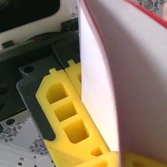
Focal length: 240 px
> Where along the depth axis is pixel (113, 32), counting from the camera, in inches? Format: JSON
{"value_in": 3.0}
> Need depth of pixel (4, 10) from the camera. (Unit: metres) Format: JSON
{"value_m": 0.121}
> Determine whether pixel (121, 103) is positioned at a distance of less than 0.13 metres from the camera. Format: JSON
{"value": true}
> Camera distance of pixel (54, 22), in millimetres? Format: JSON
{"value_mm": 160}
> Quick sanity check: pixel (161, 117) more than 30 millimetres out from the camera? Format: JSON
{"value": true}
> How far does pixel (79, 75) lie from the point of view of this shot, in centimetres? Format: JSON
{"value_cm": 13.1}
